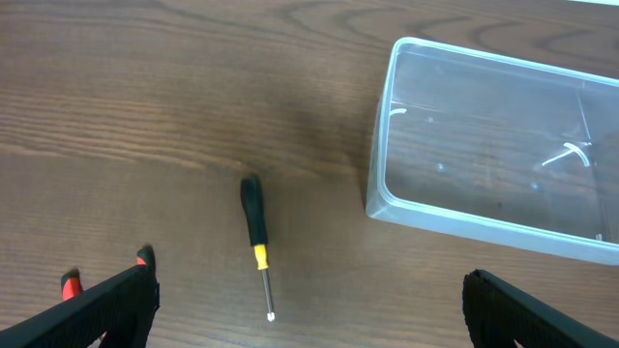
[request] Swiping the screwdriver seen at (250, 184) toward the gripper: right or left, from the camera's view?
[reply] right
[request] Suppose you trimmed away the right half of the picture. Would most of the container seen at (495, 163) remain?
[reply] no
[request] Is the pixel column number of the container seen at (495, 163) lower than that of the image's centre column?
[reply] no
